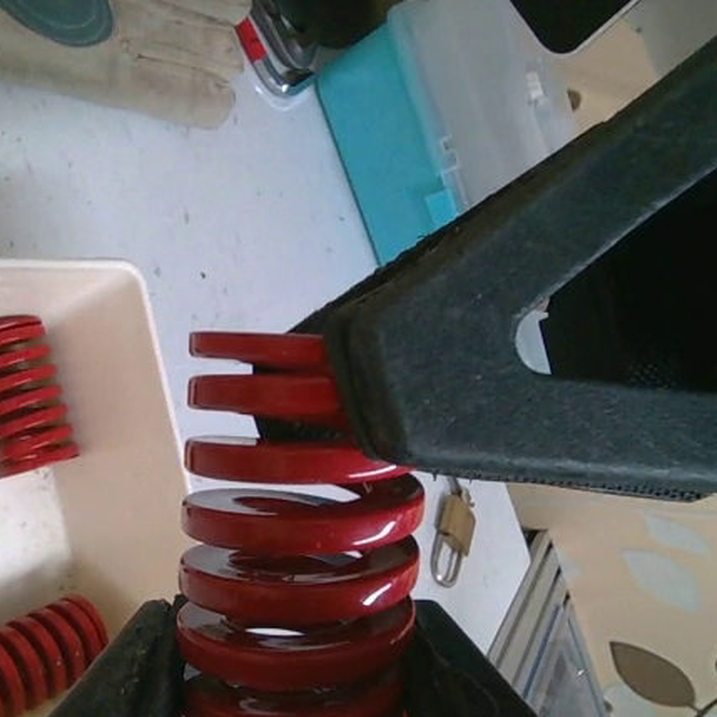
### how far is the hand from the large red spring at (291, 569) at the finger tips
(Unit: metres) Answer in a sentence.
The Euclidean distance from the gripper fingertips to the large red spring at (291, 569) is 0.021 m.

